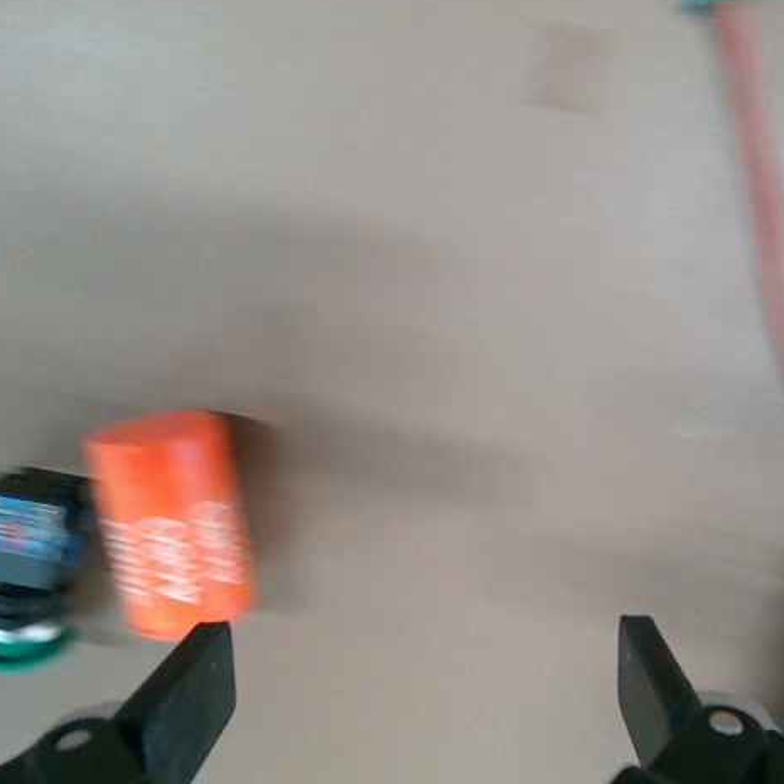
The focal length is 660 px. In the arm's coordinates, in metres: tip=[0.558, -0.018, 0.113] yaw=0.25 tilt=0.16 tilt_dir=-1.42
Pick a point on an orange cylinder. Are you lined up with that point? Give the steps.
Orange cylinder: at (164, 472)
Spot straight below the gripper: (450, 463)
Gap right in the image ≈ -0.106 m
Gap up in the image ≈ 0.010 m
Image right, in the arm's axes = (cos(yaw), sin(yaw)) = (cos(0.25), sin(0.25)) = (0.969, 0.247)
Image up, in the arm's axes = (-sin(yaw), cos(yaw)) = (-0.247, 0.969)
Move = gap right × image right + gap up × image up = -0.106 × (0.969, 0.247) + 0.010 × (-0.247, 0.969) = (-0.105, -0.016) m
New position = tip + move = (0.558, -0.018) + (-0.105, -0.016) = (0.453, -0.034) m
Distance to move = √((-0.105)² + (-0.016)²) = 0.106 m
Lined up (within 0.02 m)? 0.106 ≥ 0.02, so no
